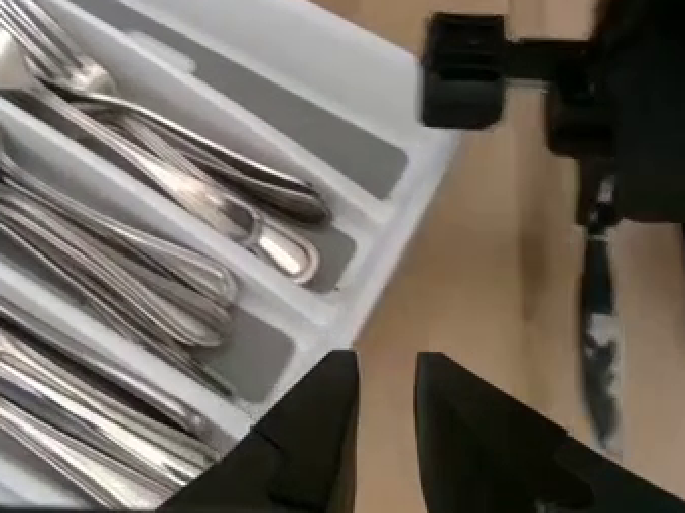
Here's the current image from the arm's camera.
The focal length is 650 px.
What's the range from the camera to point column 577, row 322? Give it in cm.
32.9
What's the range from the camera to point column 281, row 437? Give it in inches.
2.8
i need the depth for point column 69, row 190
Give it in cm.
28.6
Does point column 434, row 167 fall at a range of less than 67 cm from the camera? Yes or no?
Yes
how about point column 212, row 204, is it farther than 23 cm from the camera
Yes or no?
Yes
